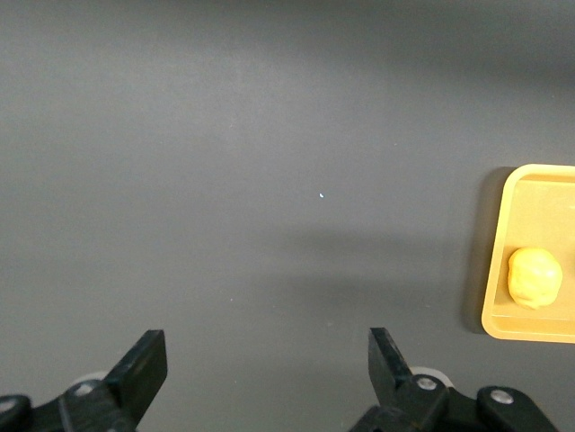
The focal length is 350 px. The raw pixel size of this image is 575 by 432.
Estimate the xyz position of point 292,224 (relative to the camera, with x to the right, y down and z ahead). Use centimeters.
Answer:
(0.3, 0.7, 52.4)

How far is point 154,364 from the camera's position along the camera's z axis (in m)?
0.139

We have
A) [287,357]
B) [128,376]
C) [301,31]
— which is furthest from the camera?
[287,357]

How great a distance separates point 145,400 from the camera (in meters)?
0.131

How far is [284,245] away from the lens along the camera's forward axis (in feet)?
1.738

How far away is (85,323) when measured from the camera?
1.829 feet

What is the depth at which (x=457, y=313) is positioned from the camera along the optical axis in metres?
0.546

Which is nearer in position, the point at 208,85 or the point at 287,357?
the point at 208,85

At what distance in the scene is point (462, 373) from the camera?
565 mm

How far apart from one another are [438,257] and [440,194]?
97 millimetres

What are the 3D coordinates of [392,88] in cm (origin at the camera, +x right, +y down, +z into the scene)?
(14.3, -18.4, 48.6)

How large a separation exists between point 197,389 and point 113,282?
22.4 cm

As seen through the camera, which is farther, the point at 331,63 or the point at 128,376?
the point at 331,63

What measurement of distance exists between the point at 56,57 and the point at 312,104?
1.198 feet

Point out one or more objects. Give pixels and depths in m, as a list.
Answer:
- potato (535, 277): 0.479 m

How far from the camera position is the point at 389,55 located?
18.84 inches

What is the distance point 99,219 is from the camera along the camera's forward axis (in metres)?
0.526

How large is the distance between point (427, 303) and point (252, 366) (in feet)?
0.976
